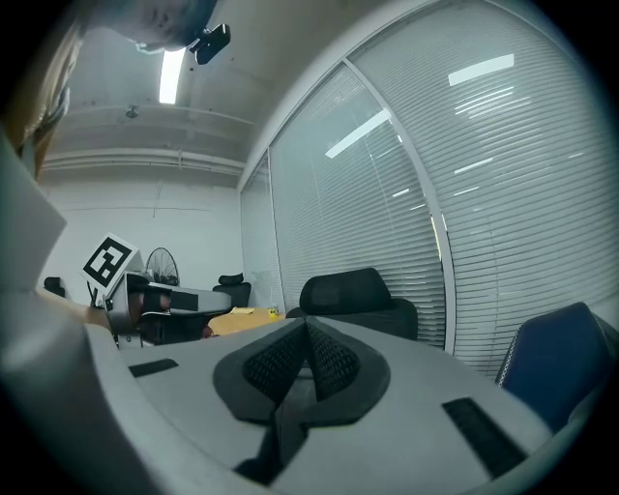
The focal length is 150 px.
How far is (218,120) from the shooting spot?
1747 mm

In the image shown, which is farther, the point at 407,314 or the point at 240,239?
the point at 240,239

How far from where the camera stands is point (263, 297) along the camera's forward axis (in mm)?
1531

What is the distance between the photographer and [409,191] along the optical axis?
0.486m

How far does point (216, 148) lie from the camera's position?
2156 mm

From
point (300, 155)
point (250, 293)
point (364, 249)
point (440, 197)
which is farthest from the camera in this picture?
point (250, 293)

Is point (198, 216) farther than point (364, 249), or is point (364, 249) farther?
point (198, 216)

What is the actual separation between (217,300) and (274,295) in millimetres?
1250

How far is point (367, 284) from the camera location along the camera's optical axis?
52.2 centimetres

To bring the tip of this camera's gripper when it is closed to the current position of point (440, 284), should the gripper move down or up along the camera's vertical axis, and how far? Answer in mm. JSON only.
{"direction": "down", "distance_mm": 90}

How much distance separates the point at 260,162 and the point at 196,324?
1.880 metres

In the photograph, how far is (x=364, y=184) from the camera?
639 millimetres

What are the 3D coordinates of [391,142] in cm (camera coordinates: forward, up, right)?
(51.4, 44.9, 36.2)

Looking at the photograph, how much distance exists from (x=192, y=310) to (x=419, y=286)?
648 millimetres

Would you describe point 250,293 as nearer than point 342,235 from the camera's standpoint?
No

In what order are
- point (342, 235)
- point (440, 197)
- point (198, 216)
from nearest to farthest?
point (440, 197) → point (342, 235) → point (198, 216)

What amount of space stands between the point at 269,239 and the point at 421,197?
1221 millimetres

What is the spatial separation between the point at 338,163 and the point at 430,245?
2.024 ft

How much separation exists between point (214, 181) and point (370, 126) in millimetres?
2703

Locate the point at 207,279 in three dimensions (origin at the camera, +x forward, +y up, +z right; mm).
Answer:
(1846, -515, -1473)

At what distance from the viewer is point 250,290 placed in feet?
5.743

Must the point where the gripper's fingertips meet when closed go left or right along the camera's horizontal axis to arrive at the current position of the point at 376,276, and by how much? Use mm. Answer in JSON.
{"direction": "right", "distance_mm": 264}

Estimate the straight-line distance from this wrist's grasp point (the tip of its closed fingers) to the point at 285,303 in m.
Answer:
1.167

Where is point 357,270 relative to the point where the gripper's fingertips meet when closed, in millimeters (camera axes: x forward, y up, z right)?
(506, -59, 218)

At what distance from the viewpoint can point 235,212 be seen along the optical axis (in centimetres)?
229.6

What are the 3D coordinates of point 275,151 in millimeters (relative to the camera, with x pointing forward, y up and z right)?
(1315, 947, -341)

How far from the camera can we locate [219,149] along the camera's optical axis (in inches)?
86.22
